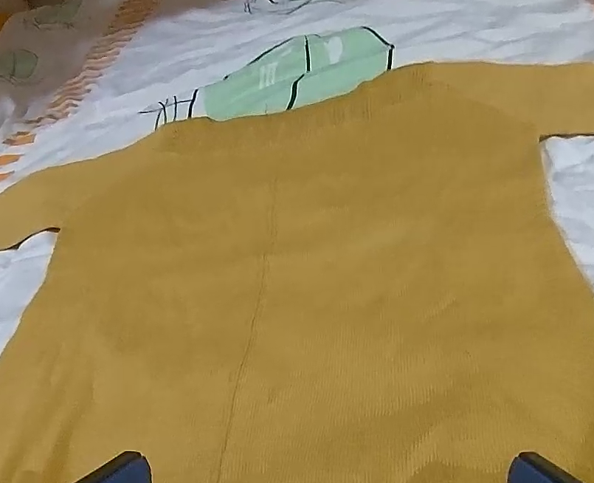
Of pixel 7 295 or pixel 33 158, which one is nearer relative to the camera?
pixel 7 295

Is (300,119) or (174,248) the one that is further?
(300,119)

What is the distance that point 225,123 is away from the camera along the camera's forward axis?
545 mm

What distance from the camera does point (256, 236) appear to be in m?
0.367

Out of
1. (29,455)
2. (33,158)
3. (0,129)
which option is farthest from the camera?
(0,129)

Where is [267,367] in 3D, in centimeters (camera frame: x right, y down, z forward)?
(-1.5, 6.2, 26.9)

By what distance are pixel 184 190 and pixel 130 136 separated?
18.6 centimetres

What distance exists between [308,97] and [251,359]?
0.340m

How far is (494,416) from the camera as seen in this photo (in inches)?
7.76

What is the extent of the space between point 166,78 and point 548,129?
488 mm

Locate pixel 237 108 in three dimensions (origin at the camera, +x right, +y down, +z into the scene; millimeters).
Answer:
(-64, -142, 576)

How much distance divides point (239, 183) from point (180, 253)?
3.29 inches

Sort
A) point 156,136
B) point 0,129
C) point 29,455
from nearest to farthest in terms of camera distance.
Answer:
point 29,455 < point 156,136 < point 0,129

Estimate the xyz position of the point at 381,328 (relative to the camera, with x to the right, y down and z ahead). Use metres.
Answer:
(0.041, 0.042, 0.264)

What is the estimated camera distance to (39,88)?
890mm

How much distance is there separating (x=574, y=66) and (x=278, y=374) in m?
0.394

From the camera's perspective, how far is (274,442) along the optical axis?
22.9 centimetres

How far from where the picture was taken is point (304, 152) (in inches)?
17.39

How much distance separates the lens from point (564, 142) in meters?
0.362

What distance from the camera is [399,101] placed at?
1.526 feet

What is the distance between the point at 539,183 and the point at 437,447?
0.657 feet

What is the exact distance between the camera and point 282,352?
0.895 feet
